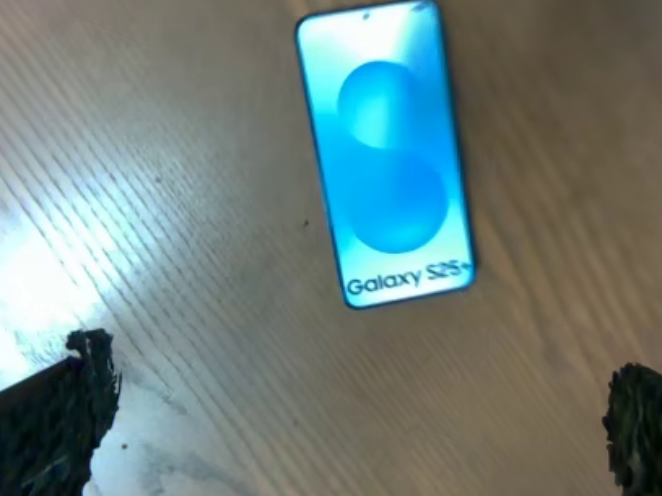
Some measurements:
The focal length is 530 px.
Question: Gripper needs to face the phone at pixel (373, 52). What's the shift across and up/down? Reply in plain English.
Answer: Go 0.7 cm right and 2.2 cm up.

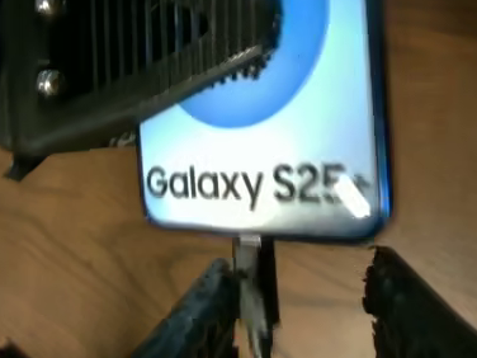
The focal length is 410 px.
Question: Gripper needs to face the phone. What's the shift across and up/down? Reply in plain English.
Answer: Go 0.6 cm left and 2.9 cm up.

